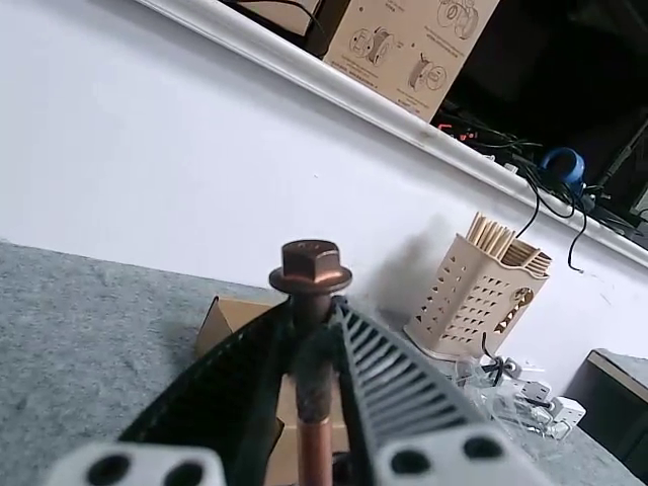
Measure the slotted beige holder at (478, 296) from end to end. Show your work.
Real span ≈ 15.2 cm
Endpoints: (444, 359), (499, 261)
Apparent span = sqrt((499 - 444)^2 + (359 - 261)^2) = 112 px
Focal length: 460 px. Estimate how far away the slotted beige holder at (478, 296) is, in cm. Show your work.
Depth = focal length * real span / apparent span = 460 * 15.2 / 112 = 62.4 cm
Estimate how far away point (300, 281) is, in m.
0.108
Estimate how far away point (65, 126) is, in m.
0.388
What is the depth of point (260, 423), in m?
0.091
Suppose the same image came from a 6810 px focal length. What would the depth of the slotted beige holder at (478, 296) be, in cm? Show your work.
Depth = focal length * real span / apparent span = 6810 * 15.2 / 112 = 924.2 cm
